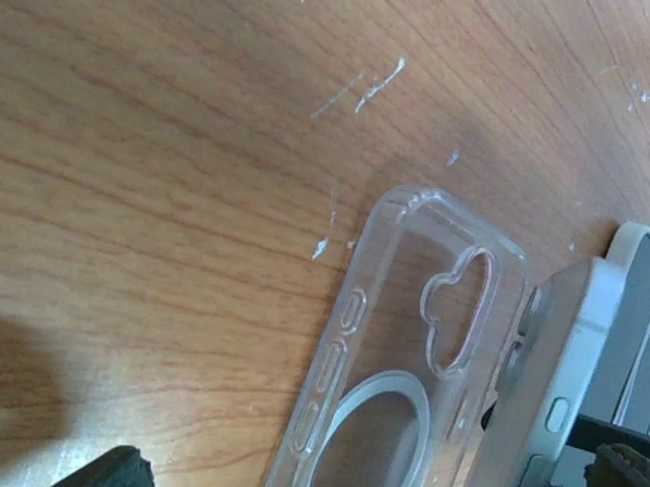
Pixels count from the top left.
What's the range from the camera to the spot at (431, 413) (cm)?
Answer:
Approximately 18.4 cm.
I need to know: is the spot at (472, 342) over 11 cm from the camera?
Answer:
Yes.
How far is the spot at (221, 14) from where the picture was taken (cm)?
Answer:
Approximately 10.6 cm.
At what distance from the camera does the spot at (375, 413) appear (cm)?
Answer:
Approximately 16.3 cm.
I want to know how far the spot at (145, 21) is from the camera. Use cm.
Answer:
Approximately 9.7 cm.
Kindly provide the distance between the spot at (221, 14) and the spot at (472, 342). Use cm.
Answer:
Approximately 13.4 cm.
At what distance from the camera does the spot at (398, 259) appear (cm)?
Answer:
Approximately 15.6 cm.
Looking at this photo, what's the depth of the spot at (212, 48) (cm)?
Answer:
Approximately 10.6 cm.
